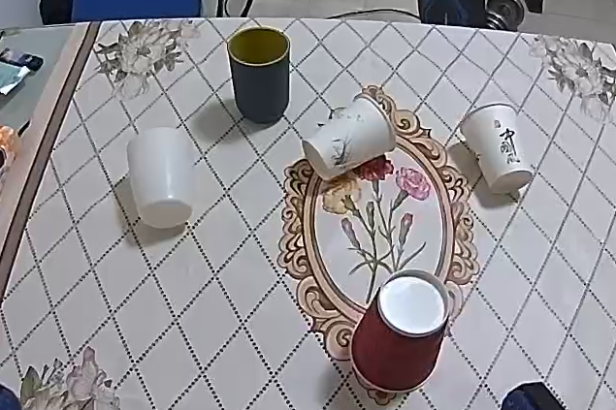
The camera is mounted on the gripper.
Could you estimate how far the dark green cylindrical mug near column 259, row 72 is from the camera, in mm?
Around 667 millimetres.
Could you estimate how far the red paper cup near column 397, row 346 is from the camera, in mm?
Around 481 millimetres.
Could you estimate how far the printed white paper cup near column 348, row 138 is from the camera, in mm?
Around 652 millimetres.
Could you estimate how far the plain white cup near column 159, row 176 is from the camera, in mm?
Around 631 millimetres.
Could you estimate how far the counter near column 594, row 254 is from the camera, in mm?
Around 612 millimetres.
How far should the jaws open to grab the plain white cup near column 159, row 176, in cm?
Around 7.8 centimetres.
